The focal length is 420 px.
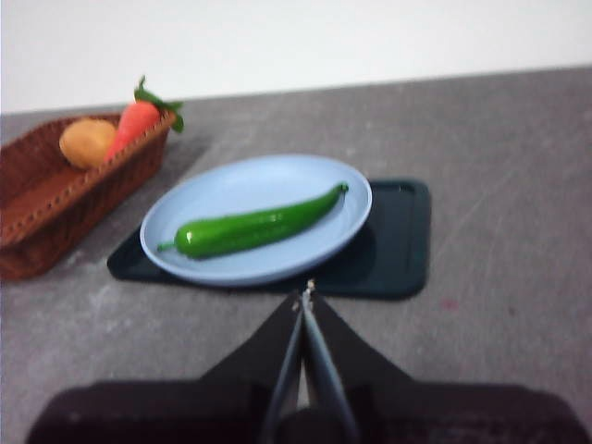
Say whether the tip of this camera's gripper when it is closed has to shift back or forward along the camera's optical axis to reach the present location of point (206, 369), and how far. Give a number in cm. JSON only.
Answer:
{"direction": "forward", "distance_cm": 12.7}

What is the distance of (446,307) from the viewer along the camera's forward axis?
0.906 ft

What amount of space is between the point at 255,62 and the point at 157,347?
568mm

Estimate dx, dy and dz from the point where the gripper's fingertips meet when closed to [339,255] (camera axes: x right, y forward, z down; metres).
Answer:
(0.029, 0.202, 0.002)

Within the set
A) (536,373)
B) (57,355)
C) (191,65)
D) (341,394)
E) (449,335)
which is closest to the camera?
(341,394)

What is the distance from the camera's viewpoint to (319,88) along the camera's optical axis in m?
0.726

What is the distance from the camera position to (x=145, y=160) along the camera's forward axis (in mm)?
478

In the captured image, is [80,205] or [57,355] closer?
[57,355]

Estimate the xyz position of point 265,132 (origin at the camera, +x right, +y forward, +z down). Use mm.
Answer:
(-53, 590, -125)

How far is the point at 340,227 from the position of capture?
35.5cm

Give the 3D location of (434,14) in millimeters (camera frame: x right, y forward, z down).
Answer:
(197, 631, -311)

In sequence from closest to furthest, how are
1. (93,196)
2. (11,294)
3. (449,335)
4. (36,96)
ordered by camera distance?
(449,335), (11,294), (93,196), (36,96)

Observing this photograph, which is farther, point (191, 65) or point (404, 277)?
point (191, 65)

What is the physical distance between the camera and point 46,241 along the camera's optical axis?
13.73 inches

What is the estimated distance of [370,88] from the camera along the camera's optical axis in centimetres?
68.7

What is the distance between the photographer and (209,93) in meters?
0.768

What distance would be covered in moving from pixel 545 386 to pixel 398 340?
3.15 inches

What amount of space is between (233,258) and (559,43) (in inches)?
23.41

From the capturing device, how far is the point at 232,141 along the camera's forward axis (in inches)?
22.86

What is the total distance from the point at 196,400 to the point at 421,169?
16.25 inches

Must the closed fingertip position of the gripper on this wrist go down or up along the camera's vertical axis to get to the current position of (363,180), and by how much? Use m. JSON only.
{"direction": "up", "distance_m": 0.061}

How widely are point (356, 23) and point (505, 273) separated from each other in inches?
19.92

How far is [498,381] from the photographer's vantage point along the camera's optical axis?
227mm

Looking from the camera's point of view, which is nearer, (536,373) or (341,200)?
(536,373)

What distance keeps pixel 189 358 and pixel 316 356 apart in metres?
0.194

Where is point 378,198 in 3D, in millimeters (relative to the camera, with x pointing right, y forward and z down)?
(72, 400, -21)

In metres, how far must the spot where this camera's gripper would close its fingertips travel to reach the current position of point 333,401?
0.051
